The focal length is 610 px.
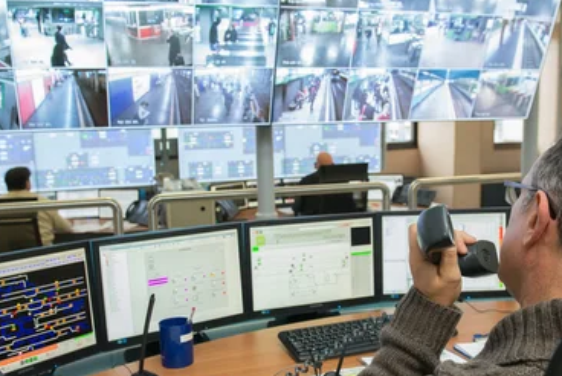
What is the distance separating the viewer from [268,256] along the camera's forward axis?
1.88m

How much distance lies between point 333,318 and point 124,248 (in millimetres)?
733

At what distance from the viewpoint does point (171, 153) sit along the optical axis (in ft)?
15.9

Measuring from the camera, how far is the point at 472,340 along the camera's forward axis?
5.87 feet

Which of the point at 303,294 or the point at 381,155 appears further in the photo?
the point at 381,155

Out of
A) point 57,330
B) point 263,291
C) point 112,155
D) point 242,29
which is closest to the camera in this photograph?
point 57,330

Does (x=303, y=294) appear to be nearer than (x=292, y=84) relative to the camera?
Yes

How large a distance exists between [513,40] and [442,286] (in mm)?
2007

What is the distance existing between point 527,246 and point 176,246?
3.42 ft

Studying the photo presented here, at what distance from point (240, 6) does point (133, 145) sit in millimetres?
2626

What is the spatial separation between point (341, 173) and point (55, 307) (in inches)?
114

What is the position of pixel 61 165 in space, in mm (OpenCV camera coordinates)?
(-1651, -163, 4663)

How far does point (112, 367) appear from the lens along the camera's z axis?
1712 millimetres

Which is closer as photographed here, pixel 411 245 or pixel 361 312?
pixel 411 245

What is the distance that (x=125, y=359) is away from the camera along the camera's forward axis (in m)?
1.77

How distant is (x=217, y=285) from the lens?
1.81m

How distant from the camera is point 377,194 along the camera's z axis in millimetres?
5492

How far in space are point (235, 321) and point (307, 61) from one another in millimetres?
1110

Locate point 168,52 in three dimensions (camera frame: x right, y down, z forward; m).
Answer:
(-0.41, -0.49, 2.26)

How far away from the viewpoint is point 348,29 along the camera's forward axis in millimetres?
2467

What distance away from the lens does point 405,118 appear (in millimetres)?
2662

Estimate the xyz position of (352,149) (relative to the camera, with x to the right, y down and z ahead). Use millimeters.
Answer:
(630, -342, 5386)

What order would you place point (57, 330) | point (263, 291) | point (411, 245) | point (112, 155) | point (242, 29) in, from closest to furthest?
1. point (411, 245)
2. point (57, 330)
3. point (263, 291)
4. point (242, 29)
5. point (112, 155)
